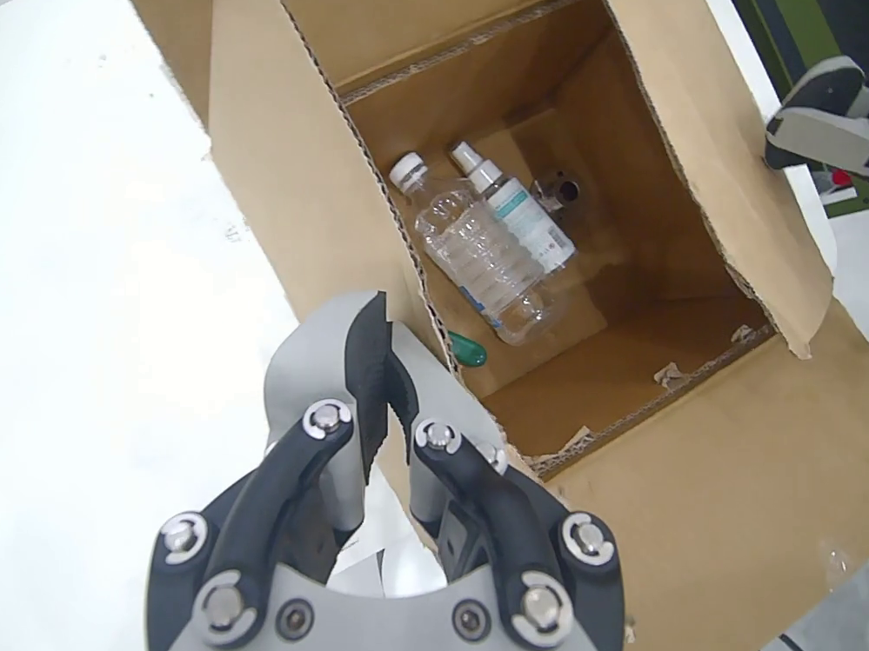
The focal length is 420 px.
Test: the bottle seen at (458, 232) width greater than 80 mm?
no
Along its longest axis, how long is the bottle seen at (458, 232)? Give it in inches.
7.3 in
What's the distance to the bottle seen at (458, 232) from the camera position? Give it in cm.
33.5 cm
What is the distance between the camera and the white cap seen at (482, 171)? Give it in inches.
13.9 in
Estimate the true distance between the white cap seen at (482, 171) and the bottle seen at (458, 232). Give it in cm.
6.3 cm
